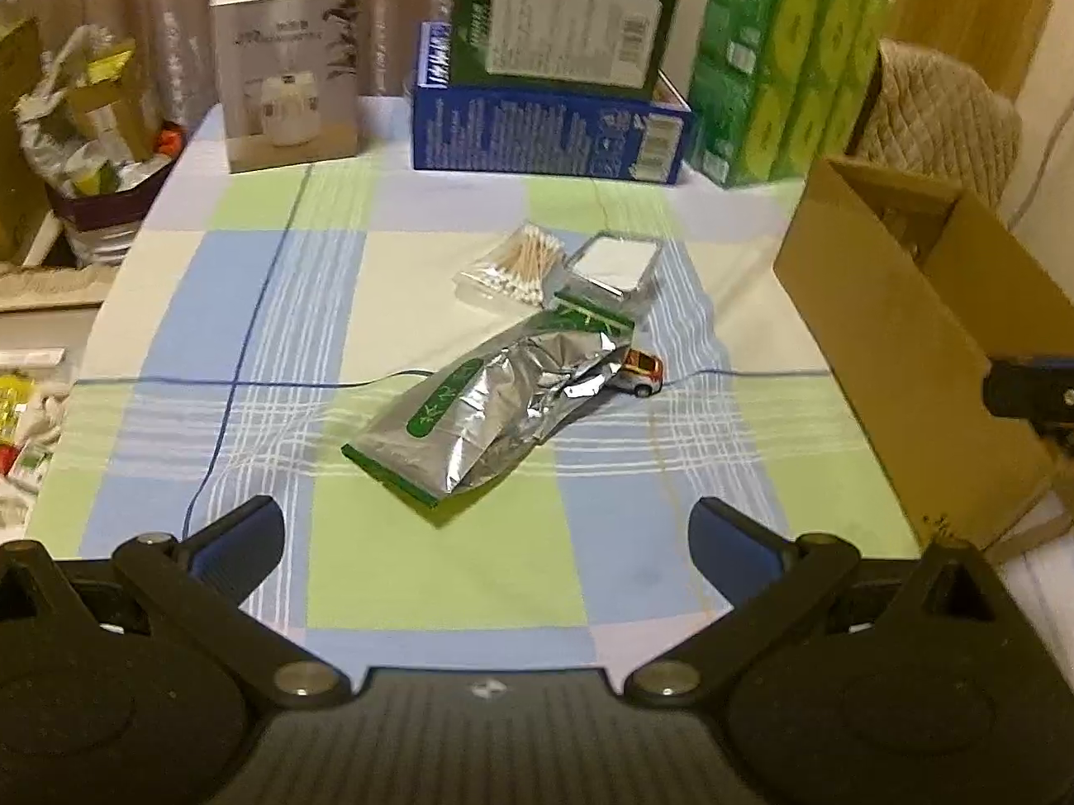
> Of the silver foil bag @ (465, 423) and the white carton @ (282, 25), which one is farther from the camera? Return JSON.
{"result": "white carton"}
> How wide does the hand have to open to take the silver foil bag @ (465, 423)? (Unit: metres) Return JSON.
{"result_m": 0.072}
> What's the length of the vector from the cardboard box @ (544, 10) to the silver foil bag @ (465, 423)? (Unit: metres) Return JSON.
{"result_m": 0.373}
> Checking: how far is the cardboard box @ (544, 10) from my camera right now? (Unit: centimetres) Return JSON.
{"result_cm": 48.5}
